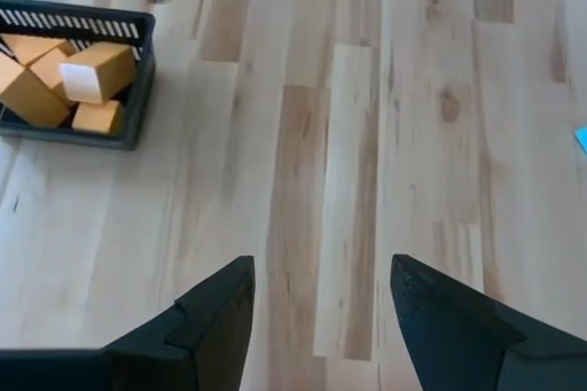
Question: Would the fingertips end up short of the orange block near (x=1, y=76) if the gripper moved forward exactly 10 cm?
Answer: Yes.

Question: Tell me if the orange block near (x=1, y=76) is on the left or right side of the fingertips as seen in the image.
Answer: left

